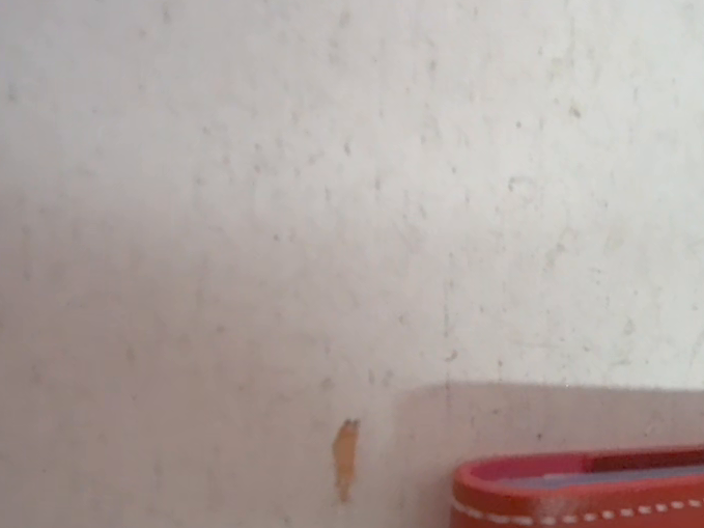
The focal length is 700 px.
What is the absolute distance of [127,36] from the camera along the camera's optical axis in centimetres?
8.5

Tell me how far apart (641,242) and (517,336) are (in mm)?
24

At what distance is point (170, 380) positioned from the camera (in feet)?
0.281

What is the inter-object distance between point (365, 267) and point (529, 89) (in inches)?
1.26

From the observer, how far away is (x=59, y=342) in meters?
0.083

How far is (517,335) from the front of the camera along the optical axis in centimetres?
9.5

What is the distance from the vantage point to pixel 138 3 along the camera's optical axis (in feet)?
0.281

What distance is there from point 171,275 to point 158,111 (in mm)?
16

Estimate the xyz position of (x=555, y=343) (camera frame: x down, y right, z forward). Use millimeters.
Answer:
(11, 29, 96)

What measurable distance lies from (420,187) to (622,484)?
0.144 feet

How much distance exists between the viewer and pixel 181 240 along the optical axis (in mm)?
86

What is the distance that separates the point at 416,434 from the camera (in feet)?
0.301

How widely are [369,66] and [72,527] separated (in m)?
0.059

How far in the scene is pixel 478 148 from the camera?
0.307ft

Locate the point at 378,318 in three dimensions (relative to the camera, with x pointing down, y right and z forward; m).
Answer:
(0.007, 0.004, 0.091)

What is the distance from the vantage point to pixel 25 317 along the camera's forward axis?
8.3 cm

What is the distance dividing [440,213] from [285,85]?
0.074 ft

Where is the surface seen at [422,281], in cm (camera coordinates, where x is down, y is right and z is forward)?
(0.2, 1.0, 9.2)
